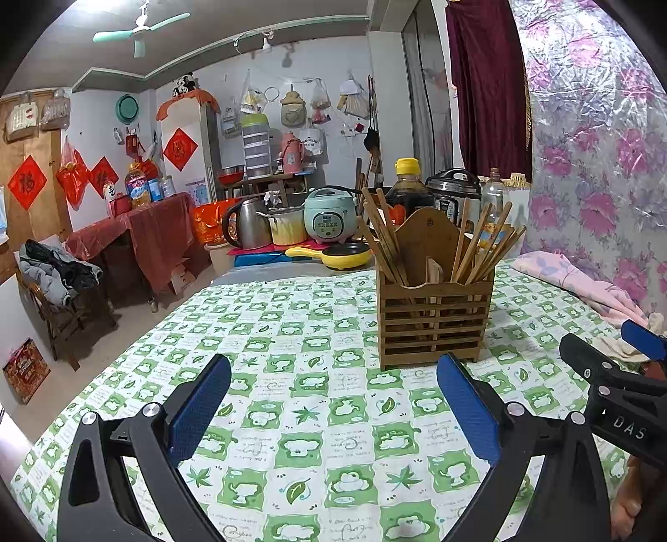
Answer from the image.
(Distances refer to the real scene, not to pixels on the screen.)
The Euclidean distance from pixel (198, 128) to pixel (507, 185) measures 2.44 m.
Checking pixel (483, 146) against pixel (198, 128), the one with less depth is pixel (483, 146).
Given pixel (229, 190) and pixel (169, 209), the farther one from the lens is pixel (229, 190).
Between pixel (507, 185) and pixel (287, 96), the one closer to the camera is pixel (507, 185).
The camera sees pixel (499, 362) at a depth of 0.29 m.
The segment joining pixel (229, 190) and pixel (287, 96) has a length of 1.08 m.
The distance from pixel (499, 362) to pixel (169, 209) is 2.08 m.
